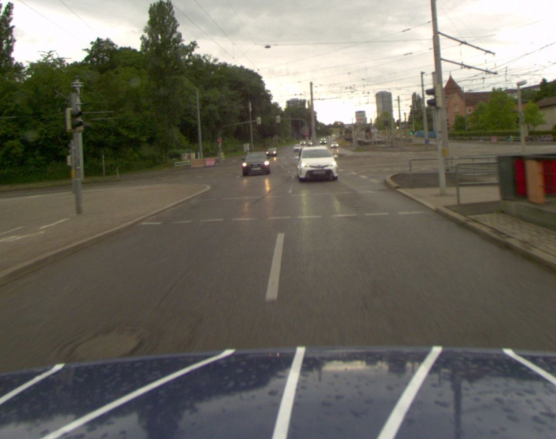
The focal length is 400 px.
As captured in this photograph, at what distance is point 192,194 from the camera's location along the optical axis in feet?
49.7

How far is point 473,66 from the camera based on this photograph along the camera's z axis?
21462mm

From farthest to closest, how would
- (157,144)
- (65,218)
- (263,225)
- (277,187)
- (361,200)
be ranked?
(157,144)
(277,187)
(65,218)
(361,200)
(263,225)

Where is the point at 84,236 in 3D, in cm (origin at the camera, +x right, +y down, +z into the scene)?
(-378, 29, 836)

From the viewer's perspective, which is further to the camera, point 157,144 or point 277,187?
point 157,144

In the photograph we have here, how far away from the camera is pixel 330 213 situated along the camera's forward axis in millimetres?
9173

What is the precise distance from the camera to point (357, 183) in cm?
1558

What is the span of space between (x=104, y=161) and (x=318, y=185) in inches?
1500

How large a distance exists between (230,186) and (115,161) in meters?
34.1

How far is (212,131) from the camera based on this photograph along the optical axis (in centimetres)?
7571

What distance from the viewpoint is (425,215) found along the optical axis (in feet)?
27.1

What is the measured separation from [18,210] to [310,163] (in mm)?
12203

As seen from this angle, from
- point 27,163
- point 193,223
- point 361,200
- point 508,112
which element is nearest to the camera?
point 193,223

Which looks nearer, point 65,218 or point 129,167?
point 65,218

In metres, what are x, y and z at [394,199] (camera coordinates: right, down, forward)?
(3.15, -0.54, 10.74)

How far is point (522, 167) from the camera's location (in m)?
6.39

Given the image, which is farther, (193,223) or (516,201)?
(193,223)

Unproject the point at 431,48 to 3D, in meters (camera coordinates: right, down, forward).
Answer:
(7.80, -8.58, 18.83)

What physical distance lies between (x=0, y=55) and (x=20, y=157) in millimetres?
24786

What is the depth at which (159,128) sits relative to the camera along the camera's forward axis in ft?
166

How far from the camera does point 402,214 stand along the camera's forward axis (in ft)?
27.8

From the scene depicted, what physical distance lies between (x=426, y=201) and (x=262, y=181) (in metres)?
11.6

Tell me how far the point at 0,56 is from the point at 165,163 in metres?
30.5
